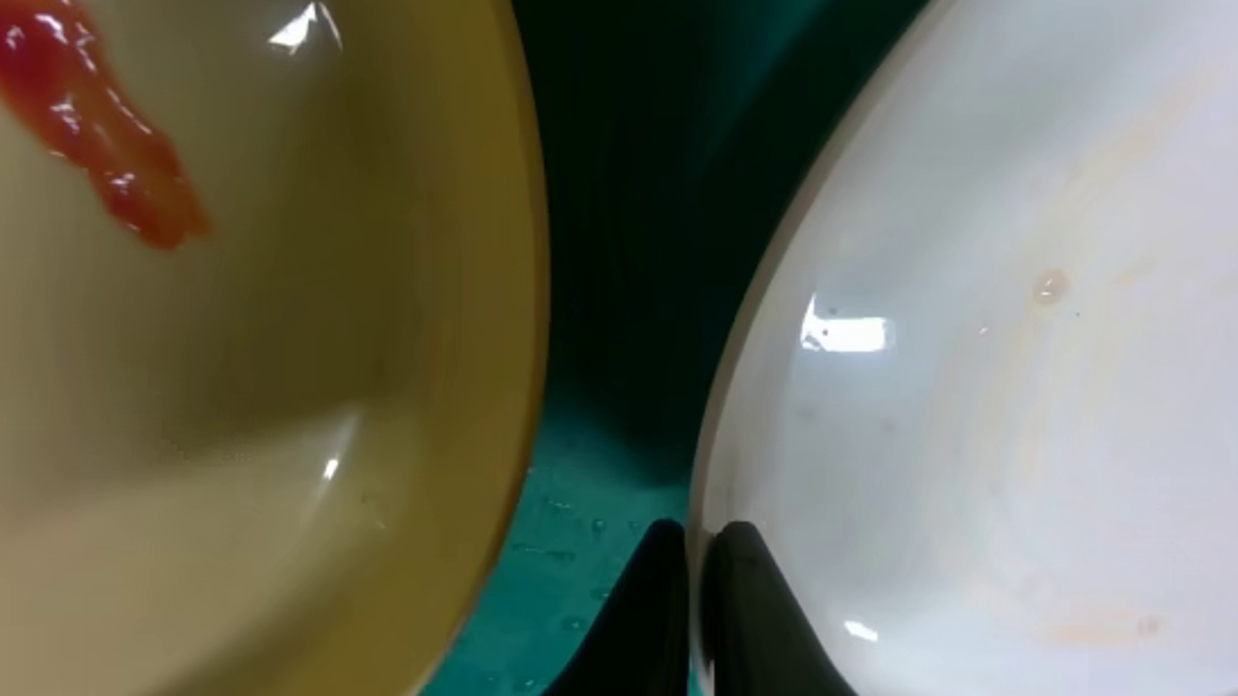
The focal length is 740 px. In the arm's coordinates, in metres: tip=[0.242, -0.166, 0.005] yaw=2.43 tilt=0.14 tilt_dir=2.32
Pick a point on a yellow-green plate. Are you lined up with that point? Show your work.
Yellow-green plate: at (225, 227)
Where the gripper would land: (684, 492)
Offset right in the picture: about -0.051 m
Offset up in the picture: about 0.043 m
Picture right, in the arm's axes = (cos(yaw), sin(yaw)) = (cos(2.43), sin(2.43)) = (-0.757, 0.653)
Picture up, in the arm's axes = (-sin(yaw), cos(yaw)) = (-0.653, -0.757)
Move = offset right * picture right + offset up * picture up = -0.051 * (-0.757, 0.653) + 0.043 * (-0.653, -0.757) = (0.011, -0.066) m
New position = tip + move = (0.242, -0.166) + (0.011, -0.066) = (0.253, -0.232) m
Length of the move = sqrt(0.011^2 + (-0.066)^2) = 0.067 m
Lined up (within 0.02 m)? 0.067 >= 0.02, so no
